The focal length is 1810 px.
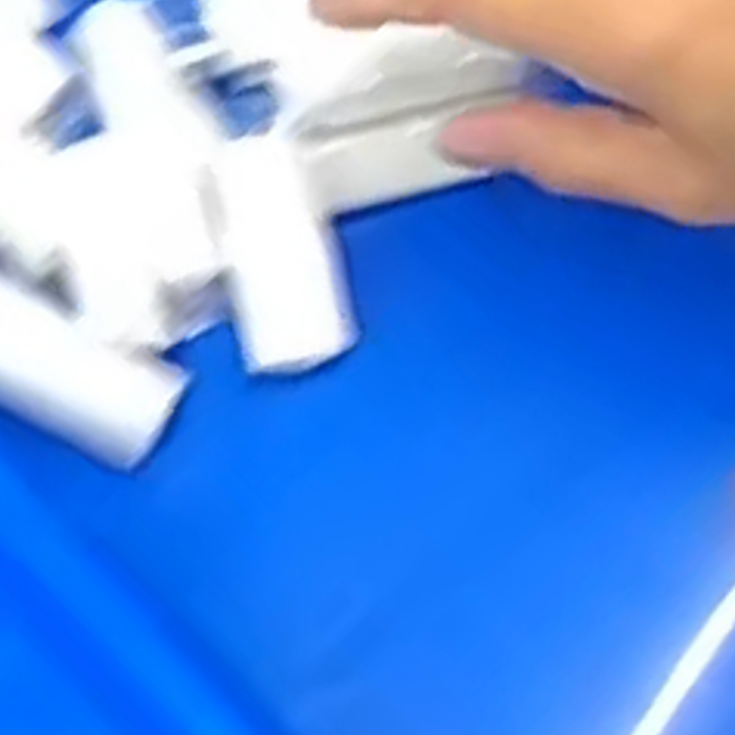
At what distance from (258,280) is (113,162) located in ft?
0.145

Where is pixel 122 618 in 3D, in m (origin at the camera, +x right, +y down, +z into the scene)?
(-0.052, 0.053, 0.387)

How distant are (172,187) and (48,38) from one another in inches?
2.19

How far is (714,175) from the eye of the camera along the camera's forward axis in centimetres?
36.4

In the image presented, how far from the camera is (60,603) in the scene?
15.30 inches

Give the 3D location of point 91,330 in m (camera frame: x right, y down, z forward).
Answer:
(-0.063, -0.008, 0.420)

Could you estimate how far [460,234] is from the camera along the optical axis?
44.2 centimetres

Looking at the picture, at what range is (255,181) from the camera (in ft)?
1.433

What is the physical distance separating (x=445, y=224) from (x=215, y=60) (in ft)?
0.231

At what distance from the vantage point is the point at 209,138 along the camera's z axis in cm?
44.1

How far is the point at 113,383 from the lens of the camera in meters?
0.422

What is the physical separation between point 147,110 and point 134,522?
0.327ft

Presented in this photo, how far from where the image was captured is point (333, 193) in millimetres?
438

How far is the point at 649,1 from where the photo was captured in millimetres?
344

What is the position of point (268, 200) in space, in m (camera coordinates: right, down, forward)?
(-0.024, -0.040, 0.436)

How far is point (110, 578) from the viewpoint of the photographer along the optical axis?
1.291 feet

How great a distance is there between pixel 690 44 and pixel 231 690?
16.7 centimetres

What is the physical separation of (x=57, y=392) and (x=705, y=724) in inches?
6.46

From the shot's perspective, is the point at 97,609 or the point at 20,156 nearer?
the point at 97,609
